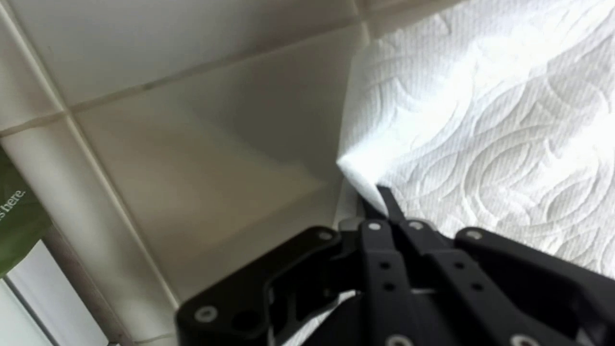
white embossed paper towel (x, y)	<510, 159>
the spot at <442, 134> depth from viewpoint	15.4 cm.
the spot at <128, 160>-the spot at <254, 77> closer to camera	The spot at <254, 77>.
